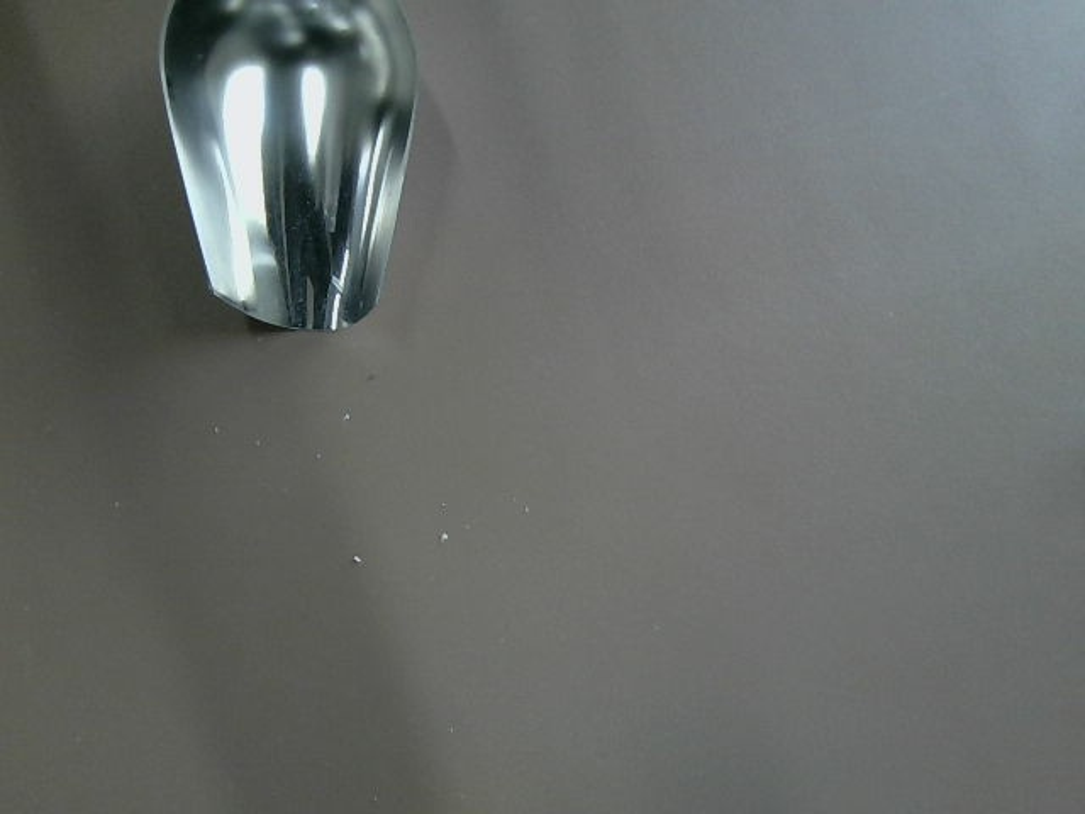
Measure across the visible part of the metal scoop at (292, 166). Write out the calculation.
Actual span ≈ 8.7 cm
Edge pixels: (178, 166), (406, 166)
Span in pixels = 406 − 178 = 228 px
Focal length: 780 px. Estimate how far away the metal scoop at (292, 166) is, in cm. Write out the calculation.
Depth = focal length × actual span / span in pixels = 780 × 8.7 / 228 = 29.8 cm
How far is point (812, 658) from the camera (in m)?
0.355
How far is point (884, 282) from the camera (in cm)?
34.9
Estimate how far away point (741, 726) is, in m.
0.356
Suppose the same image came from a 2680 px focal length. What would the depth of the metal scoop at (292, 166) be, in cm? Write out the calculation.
Depth = focal length × actual span / span in pixels = 2680 × 8.7 / 228 = 102.3 cm
